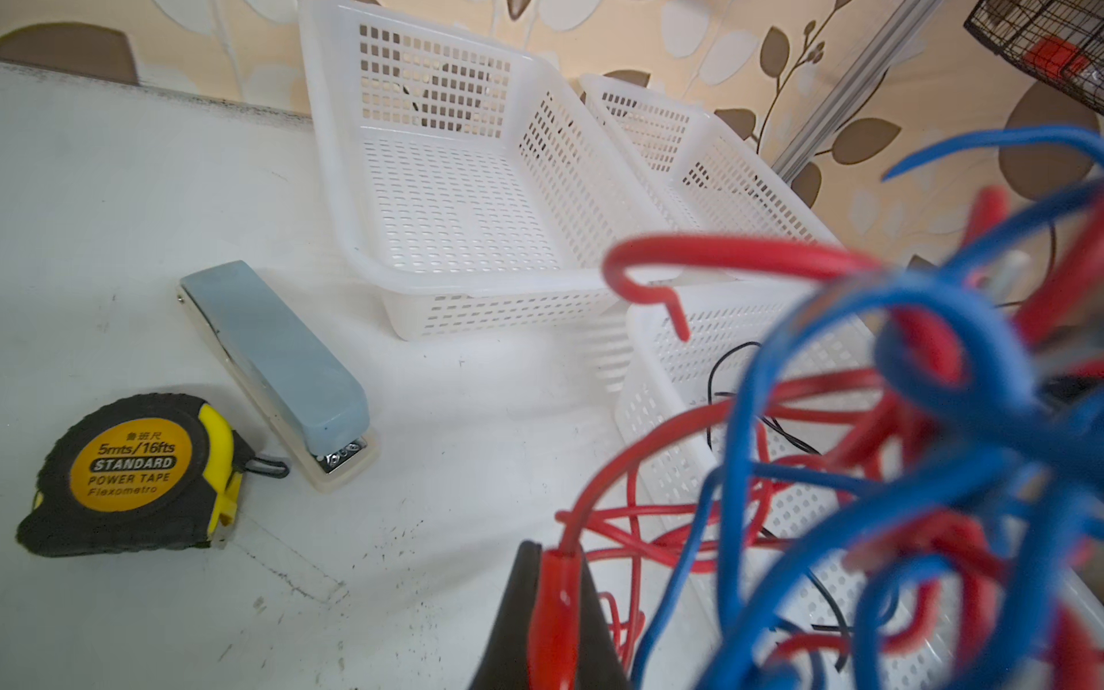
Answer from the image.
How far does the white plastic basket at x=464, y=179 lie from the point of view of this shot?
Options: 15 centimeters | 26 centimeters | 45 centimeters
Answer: 45 centimeters
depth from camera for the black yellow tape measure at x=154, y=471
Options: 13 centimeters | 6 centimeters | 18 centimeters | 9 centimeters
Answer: 18 centimeters
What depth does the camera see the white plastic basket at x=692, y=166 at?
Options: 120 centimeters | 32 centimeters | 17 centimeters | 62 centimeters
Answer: 62 centimeters
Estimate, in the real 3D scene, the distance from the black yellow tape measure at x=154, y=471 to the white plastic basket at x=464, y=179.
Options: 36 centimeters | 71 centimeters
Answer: 36 centimeters
